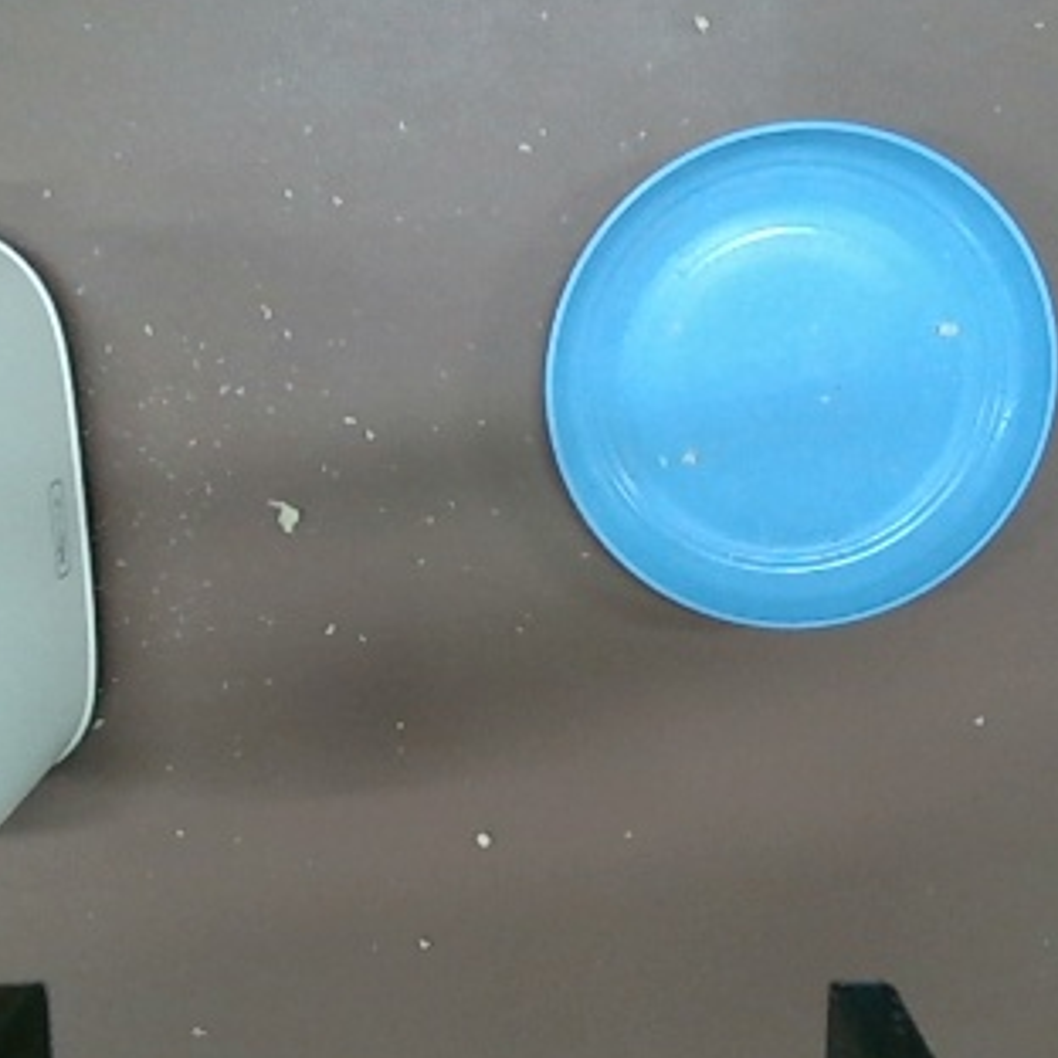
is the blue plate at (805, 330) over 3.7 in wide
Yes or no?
Yes.
